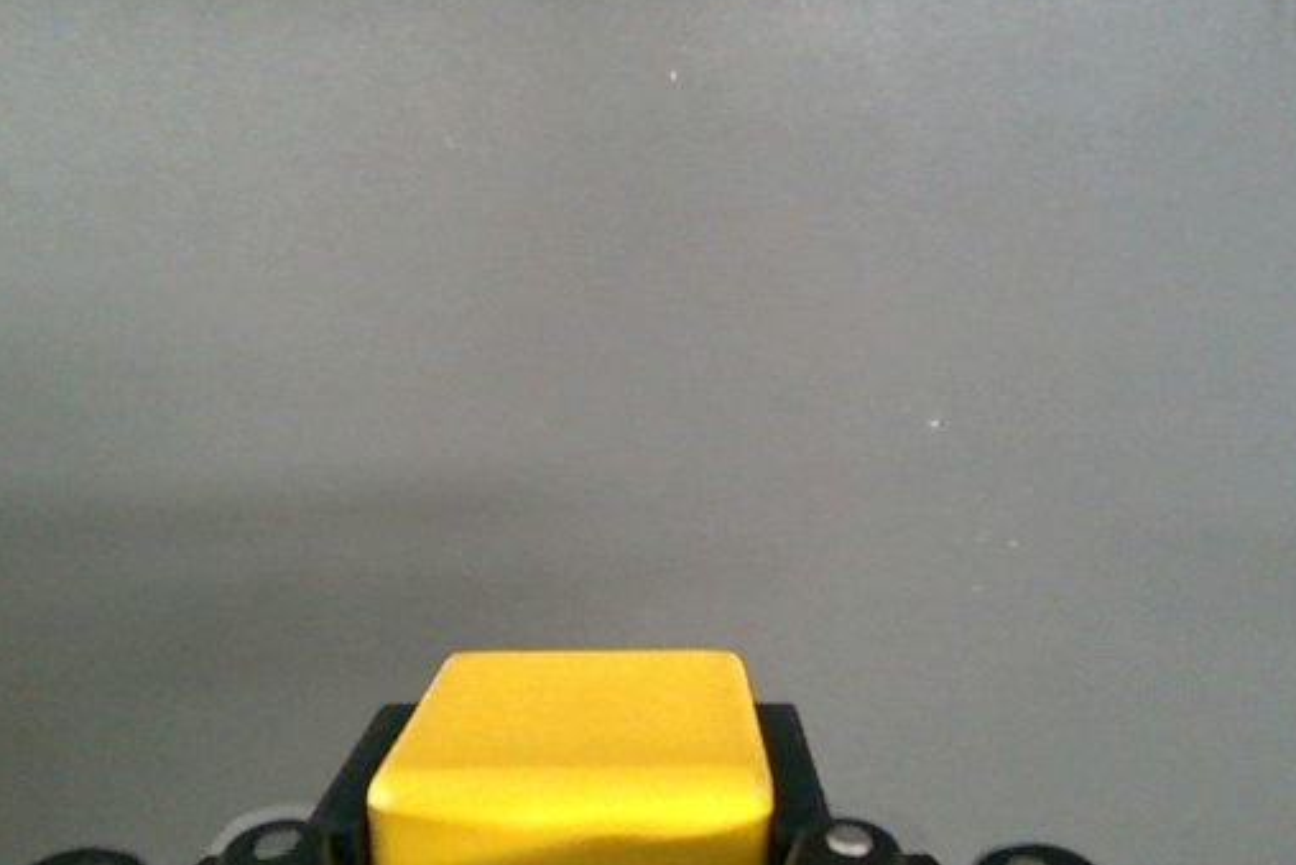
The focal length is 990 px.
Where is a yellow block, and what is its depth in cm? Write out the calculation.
Pixel: (570, 805)
Edges: (373, 839), (764, 839)
Size in the image = 764 - 373 = 391 px
Actual size ≈ 4.6 cm
Depth = focal length * actual size / size in the image = 990 * 4.6 / 391 = 11.6 cm
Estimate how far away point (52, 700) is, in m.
0.603
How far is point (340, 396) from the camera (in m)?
0.553
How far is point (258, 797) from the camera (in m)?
0.613
